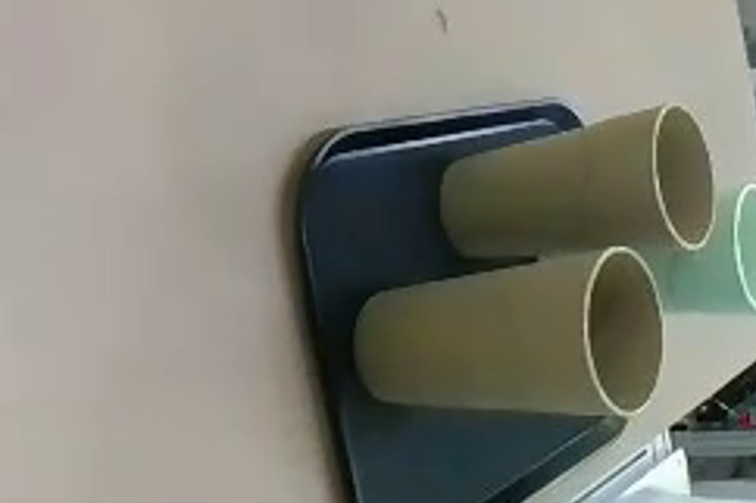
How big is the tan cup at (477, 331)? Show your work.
Real size ≈ 16.8 cm
Opposite edges: (357, 331), (660, 331)
Size in the image = 660 − 357 = 303 px
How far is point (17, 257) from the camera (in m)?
0.469
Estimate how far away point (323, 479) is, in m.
0.607
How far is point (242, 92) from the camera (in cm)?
59.4
